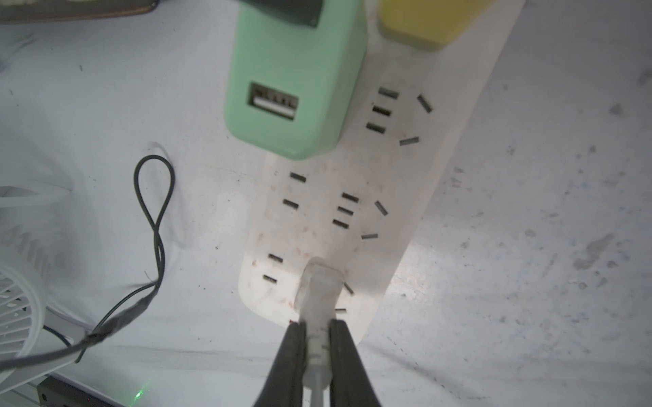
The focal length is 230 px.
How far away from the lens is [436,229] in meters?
0.12

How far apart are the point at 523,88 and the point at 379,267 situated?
3.91 inches

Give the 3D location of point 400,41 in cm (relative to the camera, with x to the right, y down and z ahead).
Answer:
(3.1, -5.7, 8.6)

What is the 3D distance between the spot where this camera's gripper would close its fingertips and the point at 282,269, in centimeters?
3.4

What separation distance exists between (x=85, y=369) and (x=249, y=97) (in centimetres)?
32.9

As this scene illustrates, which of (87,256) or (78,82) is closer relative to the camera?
(78,82)

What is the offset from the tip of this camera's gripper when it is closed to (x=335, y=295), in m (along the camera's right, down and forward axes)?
(0.006, -0.014, 0.002)

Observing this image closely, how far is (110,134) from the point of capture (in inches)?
6.07

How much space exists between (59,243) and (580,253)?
0.36 metres

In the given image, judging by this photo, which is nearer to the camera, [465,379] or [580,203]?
[580,203]

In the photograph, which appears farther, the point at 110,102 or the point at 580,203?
the point at 110,102

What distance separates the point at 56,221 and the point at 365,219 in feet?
0.82

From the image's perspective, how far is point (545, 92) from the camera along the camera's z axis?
10.0cm

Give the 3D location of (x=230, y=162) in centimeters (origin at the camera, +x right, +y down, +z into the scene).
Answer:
(-5.5, -2.4, 14.1)

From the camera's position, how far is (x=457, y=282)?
130 millimetres

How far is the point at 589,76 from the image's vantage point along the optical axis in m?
0.10

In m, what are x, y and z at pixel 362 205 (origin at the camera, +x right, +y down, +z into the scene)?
(0.019, 0.001, 0.103)

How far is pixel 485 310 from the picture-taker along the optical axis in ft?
0.43

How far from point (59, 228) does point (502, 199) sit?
1.035ft

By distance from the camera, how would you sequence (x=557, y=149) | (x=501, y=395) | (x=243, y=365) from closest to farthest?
(x=557, y=149), (x=501, y=395), (x=243, y=365)

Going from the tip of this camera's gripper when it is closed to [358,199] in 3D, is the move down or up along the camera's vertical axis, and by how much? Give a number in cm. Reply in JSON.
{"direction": "up", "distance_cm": 5.2}

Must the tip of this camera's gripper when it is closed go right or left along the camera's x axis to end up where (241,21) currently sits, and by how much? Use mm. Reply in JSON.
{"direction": "left", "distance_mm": 20}

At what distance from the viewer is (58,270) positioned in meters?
0.20

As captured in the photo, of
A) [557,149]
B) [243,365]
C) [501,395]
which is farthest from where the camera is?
[243,365]

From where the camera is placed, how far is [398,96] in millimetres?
92

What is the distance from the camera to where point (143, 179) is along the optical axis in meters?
0.16

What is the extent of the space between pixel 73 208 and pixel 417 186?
0.815 ft
